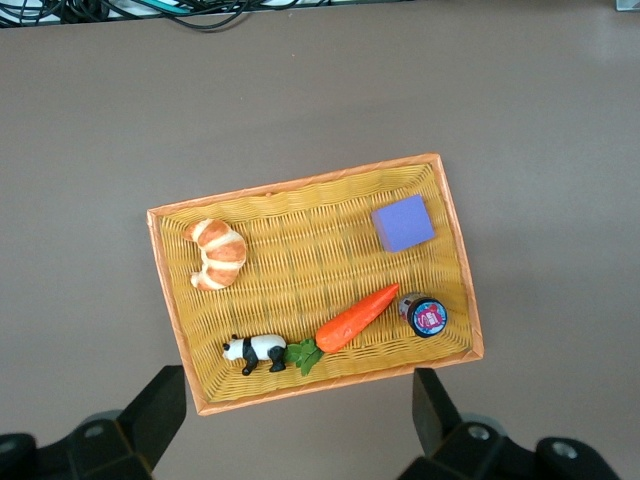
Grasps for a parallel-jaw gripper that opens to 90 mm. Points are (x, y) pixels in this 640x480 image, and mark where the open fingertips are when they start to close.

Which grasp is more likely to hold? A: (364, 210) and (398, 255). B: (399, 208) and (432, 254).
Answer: A

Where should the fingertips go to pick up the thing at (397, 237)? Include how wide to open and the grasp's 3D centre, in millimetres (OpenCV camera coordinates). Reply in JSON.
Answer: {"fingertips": [[369, 209], [422, 246]], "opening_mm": 90, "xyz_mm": [101, -23, 538]}

